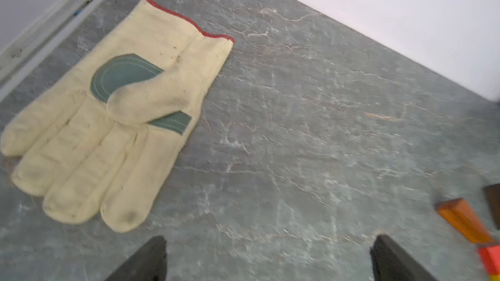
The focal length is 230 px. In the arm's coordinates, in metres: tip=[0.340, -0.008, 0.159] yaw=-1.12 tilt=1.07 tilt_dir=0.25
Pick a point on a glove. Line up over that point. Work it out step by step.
Glove: at (99, 151)
Where the gripper would land: (210, 262)
Offset right in the image ≈ -0.112 m
Offset up in the image ≈ 0.080 m
Image right, in the arm's axes = (cos(yaw), sin(yaw)) = (cos(-1.12), sin(-1.12)) = (0.436, -0.900)
Image up, in the arm's axes = (-sin(yaw), cos(yaw)) = (0.900, 0.436)
Move = offset right · image right + offset up · image up = -0.112 · (0.436, -0.900) + 0.080 · (0.900, 0.436) = (0.023, 0.136) m
Goal = tip + move = (0.340, -0.008) + (0.023, 0.136) = (0.363, 0.128) m
Length of the move = √(0.023² + 0.136²) = 0.138 m
Lined up before moving (within 0.02 m)? 0.138 ≥ 0.02, so no
